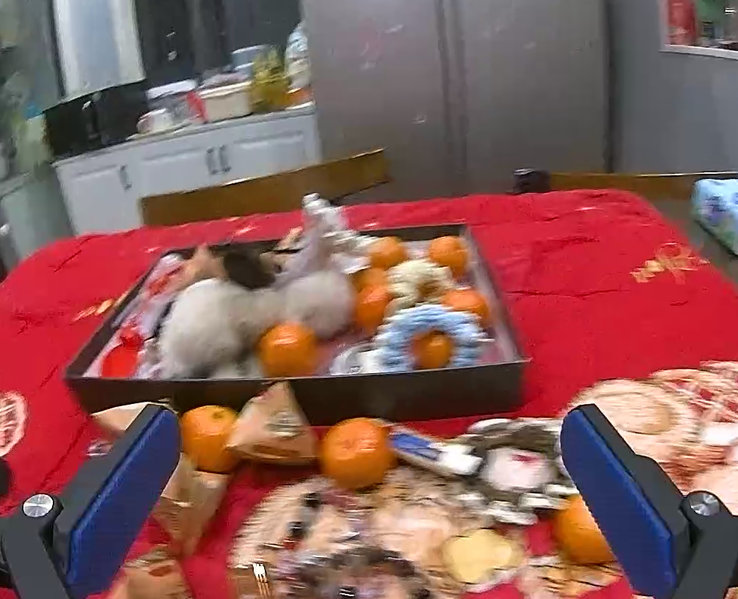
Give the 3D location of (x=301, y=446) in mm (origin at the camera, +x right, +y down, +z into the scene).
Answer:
(-37, 82, 242)

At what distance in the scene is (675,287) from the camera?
34.9cm

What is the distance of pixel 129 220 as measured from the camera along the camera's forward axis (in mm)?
1863

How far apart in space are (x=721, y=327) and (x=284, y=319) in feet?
1.143

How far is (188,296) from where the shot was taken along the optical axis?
0.288 meters

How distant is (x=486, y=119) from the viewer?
1217 millimetres

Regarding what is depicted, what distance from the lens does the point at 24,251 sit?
66.85 inches

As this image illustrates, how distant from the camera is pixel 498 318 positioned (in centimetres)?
30.9

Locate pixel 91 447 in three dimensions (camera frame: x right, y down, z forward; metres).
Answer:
(-0.187, 0.102, 0.253)

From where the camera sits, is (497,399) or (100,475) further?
(497,399)

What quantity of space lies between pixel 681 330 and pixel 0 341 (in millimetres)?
677

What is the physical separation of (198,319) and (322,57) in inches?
44.26

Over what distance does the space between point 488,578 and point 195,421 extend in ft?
0.583

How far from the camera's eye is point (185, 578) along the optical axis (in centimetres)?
18.3

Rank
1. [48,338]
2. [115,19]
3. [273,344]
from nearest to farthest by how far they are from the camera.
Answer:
[273,344], [48,338], [115,19]

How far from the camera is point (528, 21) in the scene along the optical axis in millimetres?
1055

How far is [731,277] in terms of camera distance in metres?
0.369

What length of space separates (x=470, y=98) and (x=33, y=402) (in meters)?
1.254

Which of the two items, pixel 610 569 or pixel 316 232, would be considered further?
pixel 316 232

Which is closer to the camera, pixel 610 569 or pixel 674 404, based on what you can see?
pixel 610 569

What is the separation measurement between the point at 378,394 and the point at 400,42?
3.805ft

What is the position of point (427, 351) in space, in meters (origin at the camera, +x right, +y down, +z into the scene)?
(0.037, 0.033, 0.282)

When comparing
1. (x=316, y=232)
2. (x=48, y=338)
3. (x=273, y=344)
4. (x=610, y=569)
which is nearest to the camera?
(x=610, y=569)
